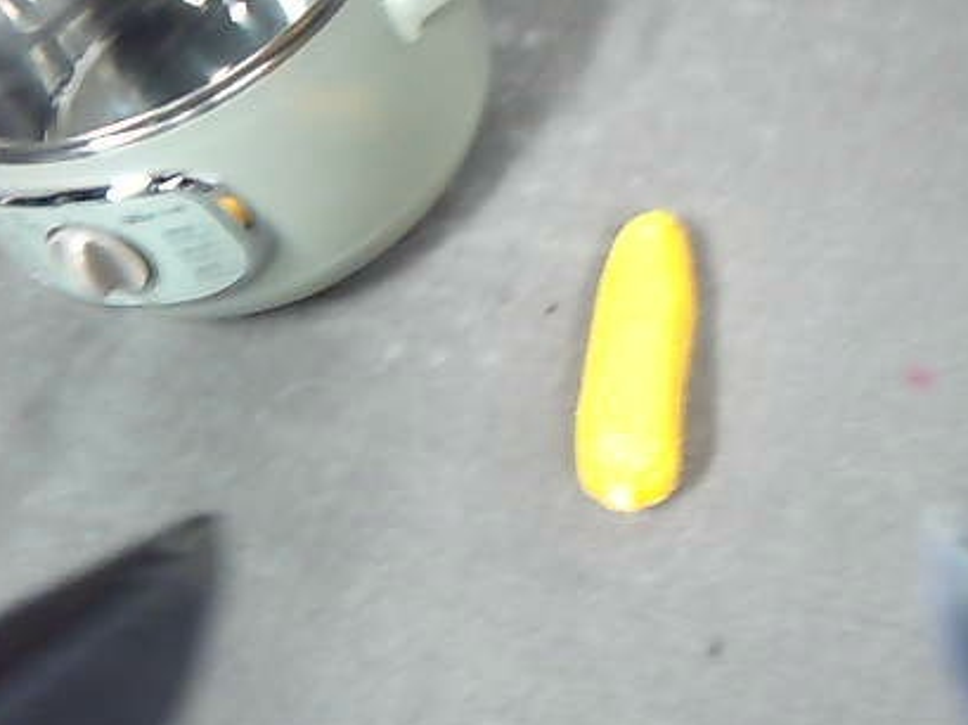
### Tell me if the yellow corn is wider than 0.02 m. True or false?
true

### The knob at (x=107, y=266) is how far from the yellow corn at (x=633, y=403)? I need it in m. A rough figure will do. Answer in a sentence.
A string stretched from the yellow corn at (x=633, y=403) to the knob at (x=107, y=266) would measure 0.22 m.

